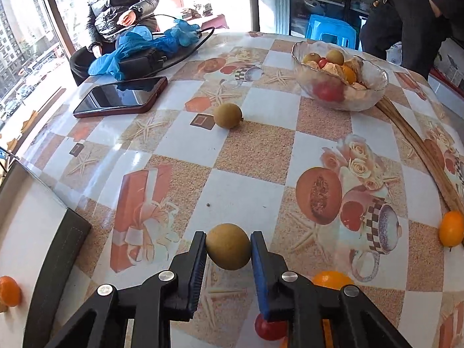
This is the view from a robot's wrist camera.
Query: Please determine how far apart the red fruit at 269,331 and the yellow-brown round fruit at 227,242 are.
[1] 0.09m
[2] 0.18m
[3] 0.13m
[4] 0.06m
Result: [4] 0.06m
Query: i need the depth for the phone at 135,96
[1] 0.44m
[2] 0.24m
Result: [2] 0.24m
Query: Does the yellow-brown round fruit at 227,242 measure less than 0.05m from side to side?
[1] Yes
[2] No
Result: [1] Yes
